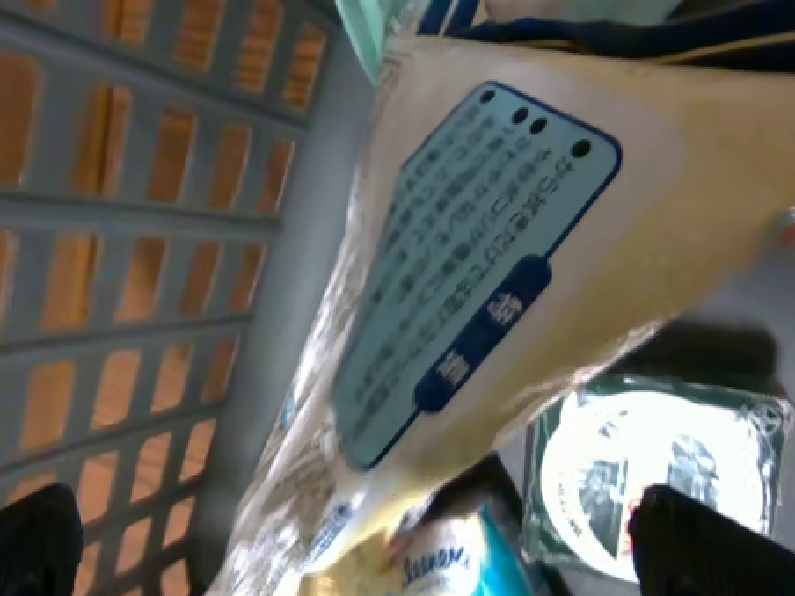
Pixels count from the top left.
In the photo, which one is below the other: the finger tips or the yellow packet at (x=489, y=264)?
The finger tips appear below the yellow packet at (x=489, y=264) in the photo.
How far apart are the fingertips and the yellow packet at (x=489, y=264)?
The yellow packet at (x=489, y=264) lies roughly 0.048 m from the fingertips.
